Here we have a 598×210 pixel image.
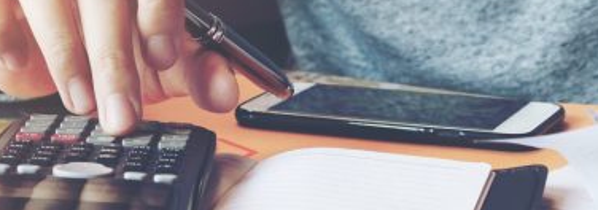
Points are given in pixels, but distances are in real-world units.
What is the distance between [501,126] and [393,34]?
1.29 ft

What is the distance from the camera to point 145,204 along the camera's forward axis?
18.7 inches

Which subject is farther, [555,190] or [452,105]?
[452,105]

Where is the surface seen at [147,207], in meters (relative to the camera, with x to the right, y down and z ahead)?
(-0.07, 0.05, 0.47)

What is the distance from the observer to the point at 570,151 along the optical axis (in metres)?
0.48

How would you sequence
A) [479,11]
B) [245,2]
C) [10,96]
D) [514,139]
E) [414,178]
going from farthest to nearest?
1. [245,2]
2. [479,11]
3. [10,96]
4. [514,139]
5. [414,178]

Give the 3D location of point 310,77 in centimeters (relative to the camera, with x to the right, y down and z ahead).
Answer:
(1, -3, 97)

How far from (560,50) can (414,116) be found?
339 millimetres

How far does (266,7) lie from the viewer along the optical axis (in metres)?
1.41

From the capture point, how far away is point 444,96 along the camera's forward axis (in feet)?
2.60

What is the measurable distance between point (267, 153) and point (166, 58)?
0.09 metres

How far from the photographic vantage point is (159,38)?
646mm

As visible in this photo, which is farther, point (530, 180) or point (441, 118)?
point (441, 118)

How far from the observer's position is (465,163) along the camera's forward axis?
1.90ft

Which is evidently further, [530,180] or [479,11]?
[479,11]

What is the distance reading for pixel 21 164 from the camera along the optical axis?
1.75 ft

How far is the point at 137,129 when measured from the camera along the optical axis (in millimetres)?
594

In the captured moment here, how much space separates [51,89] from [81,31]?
0.13m

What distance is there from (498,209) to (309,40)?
2.13ft

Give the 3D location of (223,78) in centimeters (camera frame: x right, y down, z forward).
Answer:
(-5, -2, 70)

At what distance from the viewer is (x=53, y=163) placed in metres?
0.54

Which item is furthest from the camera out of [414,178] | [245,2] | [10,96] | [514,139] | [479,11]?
[245,2]

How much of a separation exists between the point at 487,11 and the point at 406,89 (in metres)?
0.24
